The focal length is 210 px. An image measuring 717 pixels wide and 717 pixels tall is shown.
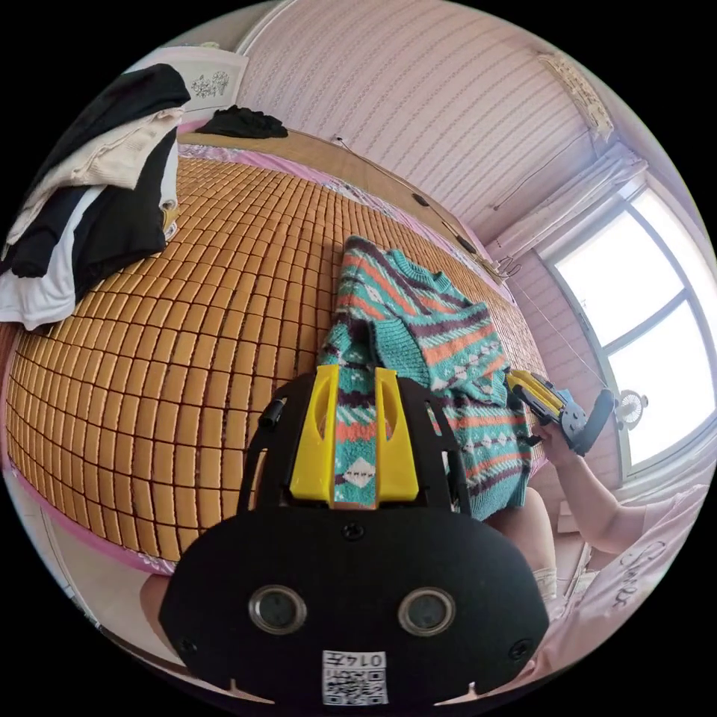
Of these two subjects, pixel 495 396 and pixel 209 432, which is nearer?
pixel 209 432

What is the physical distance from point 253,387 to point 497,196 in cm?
251.2

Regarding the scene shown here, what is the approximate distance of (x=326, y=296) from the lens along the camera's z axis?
341 millimetres

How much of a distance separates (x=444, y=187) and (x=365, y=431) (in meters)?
2.169

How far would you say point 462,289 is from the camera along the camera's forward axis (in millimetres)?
709

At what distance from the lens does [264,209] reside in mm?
355

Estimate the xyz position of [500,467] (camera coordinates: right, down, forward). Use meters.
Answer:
(0.305, 0.223, 0.370)

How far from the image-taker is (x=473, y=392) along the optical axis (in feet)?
1.317

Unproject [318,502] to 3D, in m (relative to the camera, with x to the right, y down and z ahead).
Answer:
(-0.014, 0.045, 0.060)

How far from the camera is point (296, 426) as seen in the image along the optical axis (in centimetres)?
8.2

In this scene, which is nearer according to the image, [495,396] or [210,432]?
[210,432]

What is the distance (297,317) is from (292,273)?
9.2 cm

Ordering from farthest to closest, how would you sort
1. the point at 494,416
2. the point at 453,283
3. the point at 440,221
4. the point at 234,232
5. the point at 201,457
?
the point at 440,221 → the point at 453,283 → the point at 494,416 → the point at 234,232 → the point at 201,457

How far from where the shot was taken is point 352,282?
13.22 inches

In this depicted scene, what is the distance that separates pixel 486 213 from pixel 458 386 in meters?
2.251

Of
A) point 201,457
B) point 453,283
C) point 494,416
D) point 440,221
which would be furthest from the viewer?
point 440,221

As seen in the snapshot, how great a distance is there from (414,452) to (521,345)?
1150 millimetres

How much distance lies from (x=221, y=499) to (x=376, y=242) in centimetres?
62.6

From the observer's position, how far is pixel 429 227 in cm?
88.4

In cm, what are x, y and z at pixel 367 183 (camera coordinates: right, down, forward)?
(2.6, -88.3, 79.1)

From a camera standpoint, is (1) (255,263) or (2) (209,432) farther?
(1) (255,263)

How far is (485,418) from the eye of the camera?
1.336ft

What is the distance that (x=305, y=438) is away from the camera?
7.8cm
